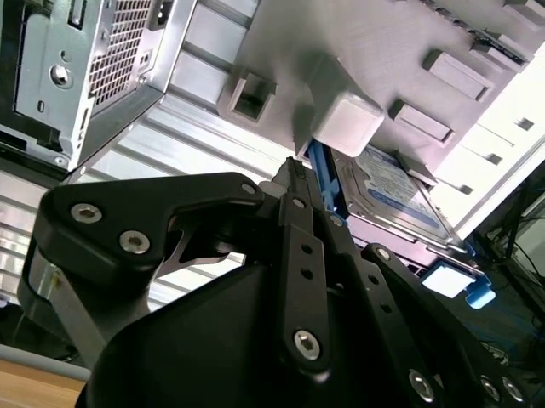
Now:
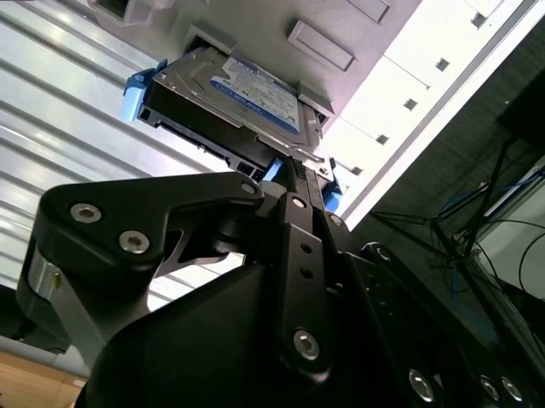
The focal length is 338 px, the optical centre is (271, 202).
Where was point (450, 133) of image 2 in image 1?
hidden
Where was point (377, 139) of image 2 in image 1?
[460, 189]
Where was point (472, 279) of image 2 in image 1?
[514, 279]
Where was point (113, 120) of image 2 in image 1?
hidden
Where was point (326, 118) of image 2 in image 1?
[431, 187]
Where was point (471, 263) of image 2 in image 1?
[512, 264]
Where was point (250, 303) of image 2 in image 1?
on the gripper
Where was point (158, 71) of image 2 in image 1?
[345, 200]
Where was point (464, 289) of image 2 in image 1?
[499, 285]
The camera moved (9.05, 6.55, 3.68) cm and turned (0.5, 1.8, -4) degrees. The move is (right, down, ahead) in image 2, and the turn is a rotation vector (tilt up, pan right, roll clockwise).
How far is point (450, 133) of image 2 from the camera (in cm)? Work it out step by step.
Match in image 1: hidden, so can't triangulate
Depth ≈ 114.7 cm
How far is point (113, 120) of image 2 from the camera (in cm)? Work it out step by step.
Match in image 1: hidden, so can't triangulate
Depth ≈ 32.2 cm
